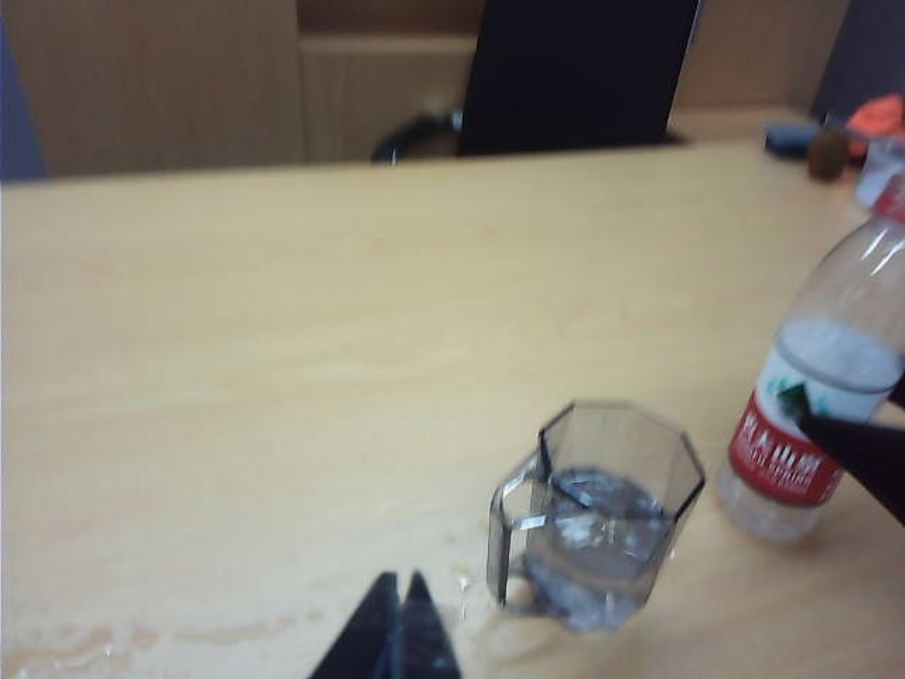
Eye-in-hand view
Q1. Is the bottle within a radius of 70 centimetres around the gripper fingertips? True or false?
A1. true

